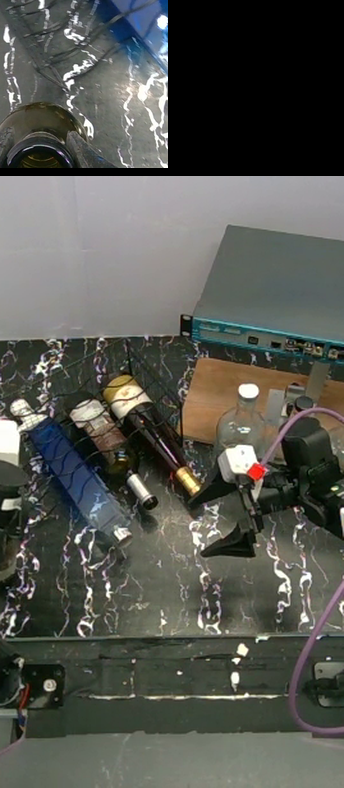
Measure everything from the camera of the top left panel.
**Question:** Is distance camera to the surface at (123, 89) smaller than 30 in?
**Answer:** Yes

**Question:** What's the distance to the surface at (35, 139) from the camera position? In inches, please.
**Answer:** 4.5

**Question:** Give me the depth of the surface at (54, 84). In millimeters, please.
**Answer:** 406

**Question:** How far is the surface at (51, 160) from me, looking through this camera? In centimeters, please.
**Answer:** 12.5

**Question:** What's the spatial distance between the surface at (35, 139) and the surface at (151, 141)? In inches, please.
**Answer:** 11.5

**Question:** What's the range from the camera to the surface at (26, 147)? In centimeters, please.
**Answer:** 11.0

